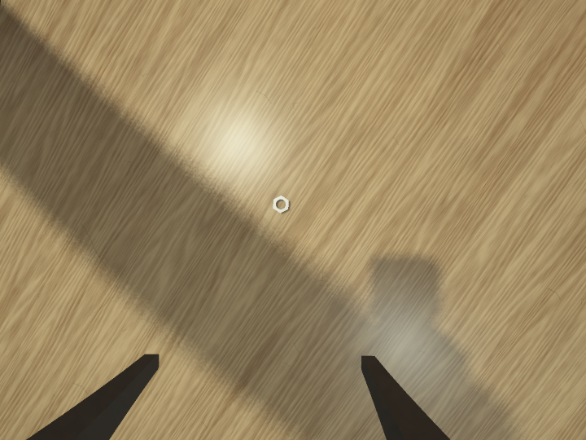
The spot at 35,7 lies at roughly 317 millimeters from the camera.
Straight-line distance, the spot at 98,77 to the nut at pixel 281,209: 234 millimeters.
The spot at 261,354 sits 351 millimeters from the camera.
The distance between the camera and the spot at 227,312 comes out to 347 millimeters.
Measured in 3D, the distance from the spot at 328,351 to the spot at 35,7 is 476 millimeters.
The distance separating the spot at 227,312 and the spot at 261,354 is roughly 62 millimeters.
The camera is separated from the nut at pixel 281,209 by 328 millimeters.
